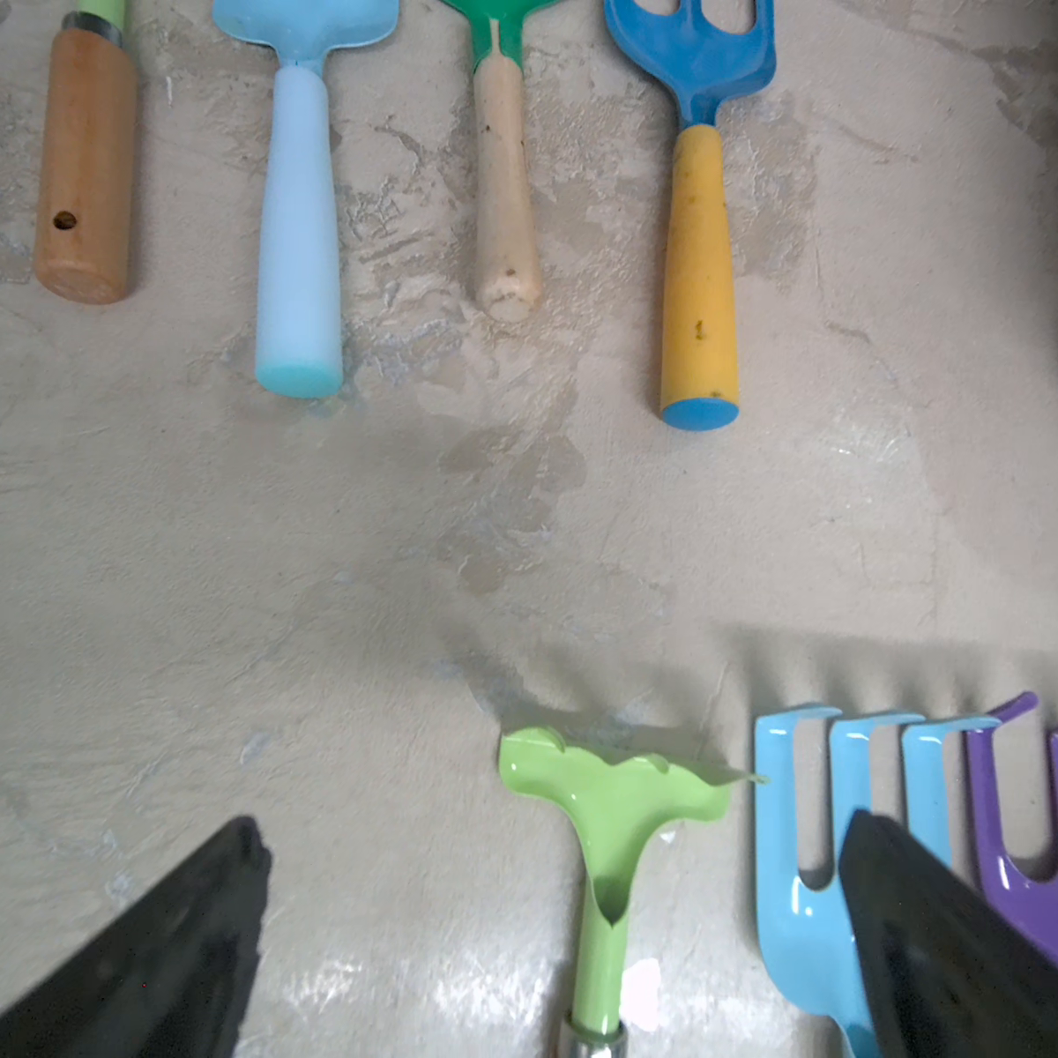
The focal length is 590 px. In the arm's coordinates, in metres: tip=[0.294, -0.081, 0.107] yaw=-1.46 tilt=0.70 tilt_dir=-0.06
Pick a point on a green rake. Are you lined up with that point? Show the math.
Green rake: at (615, 796)
Where the gripper would land if it went straight down: (530, 758)
Error right in the image ≈ 0.026 m
Error up in the image ≈ -0.011 m
Image right, in the arm's axes = (cos(yaw), sin(yaw)) = (cos(-1.46), sin(-1.46)) = (0.111, -0.994)
Image up, in the arm's axes = (-sin(yaw), cos(yaw)) = (0.994, 0.111)
Move = error right × image right + error up × image up = 0.026 × (0.111, -0.994) + (-0.011) × (0.994, 0.111) = (-0.008, -0.027) m
New position = tip + move = (0.294, -0.081) + (-0.008, -0.027) = (0.286, -0.108) m
Length of the move = √((-0.008)² + (-0.027)²) = 0.028 m
Lined up (within 0.02 m)? 0.028 ≥ 0.02, so no
